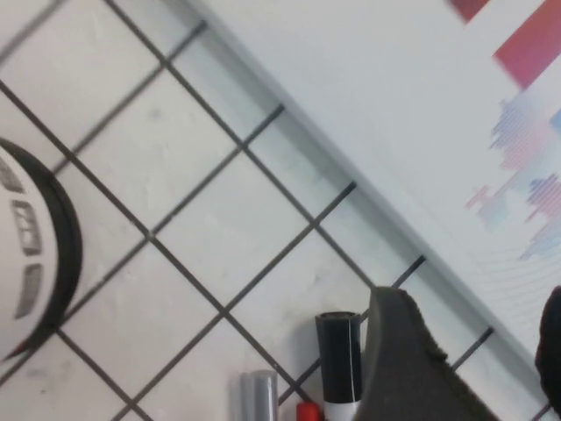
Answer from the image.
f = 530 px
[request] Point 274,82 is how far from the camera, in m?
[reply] approx. 0.19 m
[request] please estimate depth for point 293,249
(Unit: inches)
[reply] approx. 8 in
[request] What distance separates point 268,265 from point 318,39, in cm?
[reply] approx. 8 cm
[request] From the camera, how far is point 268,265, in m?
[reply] approx. 0.20 m
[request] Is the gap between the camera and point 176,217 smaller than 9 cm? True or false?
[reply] false
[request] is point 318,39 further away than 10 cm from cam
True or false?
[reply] true
